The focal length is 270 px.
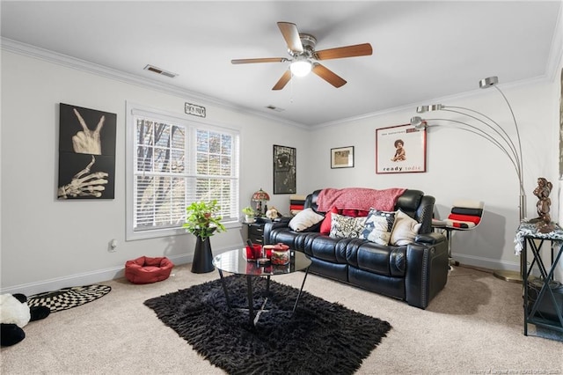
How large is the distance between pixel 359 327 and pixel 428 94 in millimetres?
3505

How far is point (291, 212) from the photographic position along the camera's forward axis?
518cm

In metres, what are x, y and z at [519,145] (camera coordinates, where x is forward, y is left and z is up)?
(3.47, -3.09, 0.54)

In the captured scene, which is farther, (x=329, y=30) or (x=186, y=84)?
(x=186, y=84)

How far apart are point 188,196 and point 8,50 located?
2422 mm

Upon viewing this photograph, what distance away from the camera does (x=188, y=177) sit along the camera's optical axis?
4039mm

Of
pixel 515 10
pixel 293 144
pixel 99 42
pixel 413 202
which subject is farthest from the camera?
pixel 293 144

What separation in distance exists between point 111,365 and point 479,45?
4044mm

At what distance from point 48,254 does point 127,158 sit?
1321mm

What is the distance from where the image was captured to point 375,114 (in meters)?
4.89

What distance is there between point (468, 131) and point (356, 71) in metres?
2.06

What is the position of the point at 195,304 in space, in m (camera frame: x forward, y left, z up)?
(2.53, 0.81, -1.10)

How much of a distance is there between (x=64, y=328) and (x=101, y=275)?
112 centimetres

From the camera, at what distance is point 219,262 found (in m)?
2.35

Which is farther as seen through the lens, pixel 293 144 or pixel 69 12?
pixel 293 144

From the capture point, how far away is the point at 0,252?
258cm

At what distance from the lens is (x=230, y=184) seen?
460 cm

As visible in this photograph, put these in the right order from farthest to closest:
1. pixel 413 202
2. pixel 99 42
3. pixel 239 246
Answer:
pixel 239 246 → pixel 413 202 → pixel 99 42

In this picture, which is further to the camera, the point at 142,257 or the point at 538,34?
the point at 142,257

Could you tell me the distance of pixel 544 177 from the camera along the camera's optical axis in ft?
11.0

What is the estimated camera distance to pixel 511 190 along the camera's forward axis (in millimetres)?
3588

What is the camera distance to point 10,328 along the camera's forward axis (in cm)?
191

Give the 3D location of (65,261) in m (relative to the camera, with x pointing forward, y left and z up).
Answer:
(2.95, 2.39, -0.81)
